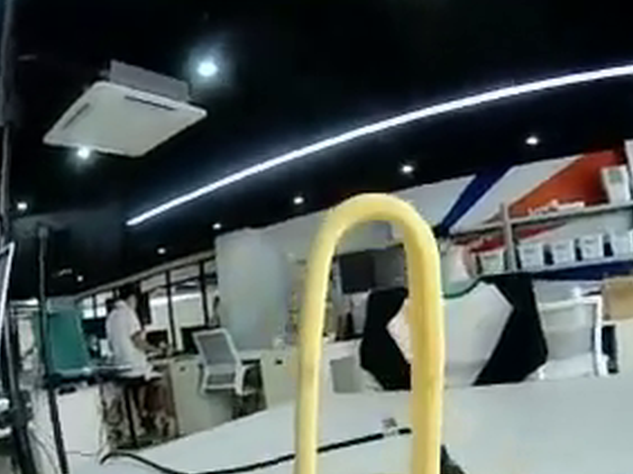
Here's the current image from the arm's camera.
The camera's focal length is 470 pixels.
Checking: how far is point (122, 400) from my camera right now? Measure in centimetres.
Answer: 418.7 cm
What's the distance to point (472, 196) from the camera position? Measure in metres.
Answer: 5.180 m
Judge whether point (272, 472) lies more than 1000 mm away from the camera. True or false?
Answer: false
